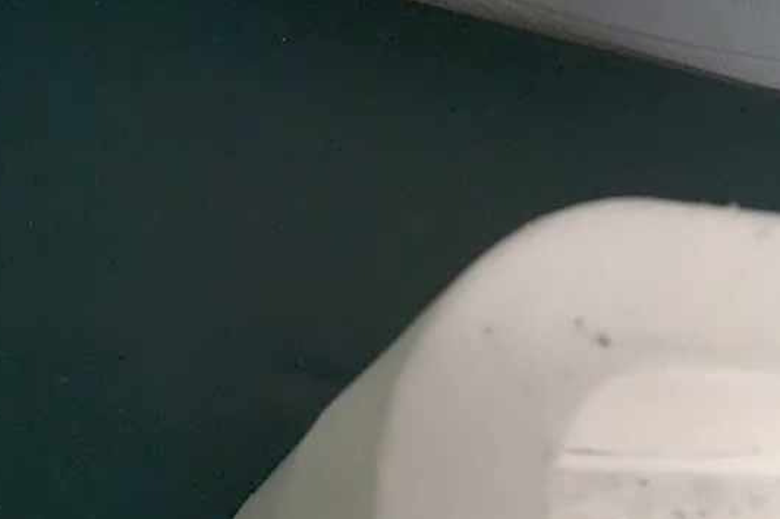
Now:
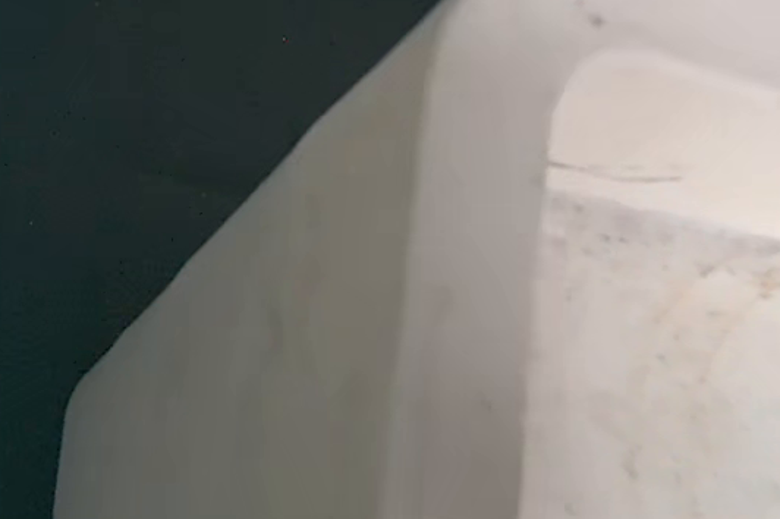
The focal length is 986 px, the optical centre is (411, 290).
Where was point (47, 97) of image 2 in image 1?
[176, 297]
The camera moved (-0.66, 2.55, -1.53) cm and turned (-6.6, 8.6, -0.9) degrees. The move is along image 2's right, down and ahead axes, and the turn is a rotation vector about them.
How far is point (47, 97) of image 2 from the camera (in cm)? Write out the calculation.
Match in image 1: (176, 297)
Lens distortion: small, but non-square pixels can throw off triangulation
Estimated depth: about 35.4 cm
